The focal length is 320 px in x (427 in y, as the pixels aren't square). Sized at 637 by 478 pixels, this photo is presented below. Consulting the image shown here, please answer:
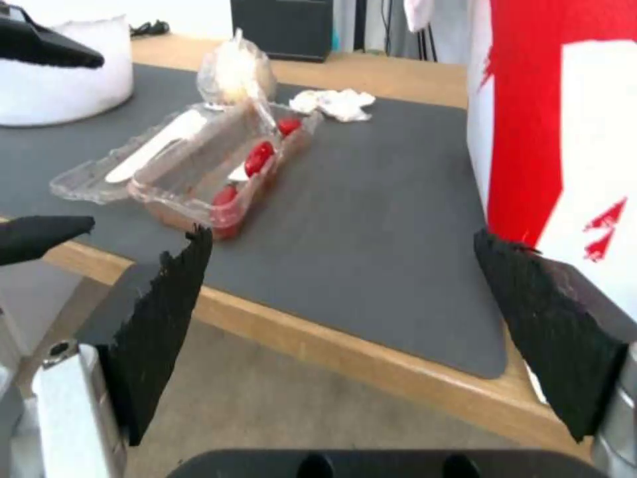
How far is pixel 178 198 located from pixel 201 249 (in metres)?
0.160

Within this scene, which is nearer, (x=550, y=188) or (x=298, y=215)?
(x=550, y=188)

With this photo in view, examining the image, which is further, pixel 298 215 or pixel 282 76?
pixel 282 76

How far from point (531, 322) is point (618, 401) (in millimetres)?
26

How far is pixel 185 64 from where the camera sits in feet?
2.184

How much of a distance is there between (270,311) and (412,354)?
9.8 cm

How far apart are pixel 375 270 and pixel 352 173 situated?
0.127 meters

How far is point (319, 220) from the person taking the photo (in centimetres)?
30.0

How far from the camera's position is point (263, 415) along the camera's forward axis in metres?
1.005

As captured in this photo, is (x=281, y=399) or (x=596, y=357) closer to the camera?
(x=596, y=357)

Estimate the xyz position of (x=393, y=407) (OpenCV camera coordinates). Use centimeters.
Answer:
(23.2, 40.8, 103.9)

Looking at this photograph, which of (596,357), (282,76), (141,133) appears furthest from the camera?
(282,76)

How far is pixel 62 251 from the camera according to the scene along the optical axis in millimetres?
274

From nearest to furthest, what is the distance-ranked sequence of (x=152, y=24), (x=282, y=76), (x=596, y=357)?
1. (x=596, y=357)
2. (x=282, y=76)
3. (x=152, y=24)

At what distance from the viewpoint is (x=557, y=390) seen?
8.6 cm

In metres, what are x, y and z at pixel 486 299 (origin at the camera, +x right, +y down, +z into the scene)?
(0.122, 0.033, 0.237)

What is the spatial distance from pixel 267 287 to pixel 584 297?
193 millimetres

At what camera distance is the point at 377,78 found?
622 mm

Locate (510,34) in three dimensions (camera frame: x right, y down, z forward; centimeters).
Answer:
(10.2, -8.2, 17.2)

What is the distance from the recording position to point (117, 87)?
0.455 m

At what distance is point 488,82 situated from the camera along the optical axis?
20.1 cm

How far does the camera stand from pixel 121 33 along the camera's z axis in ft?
1.446

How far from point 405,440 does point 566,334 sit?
1.004m
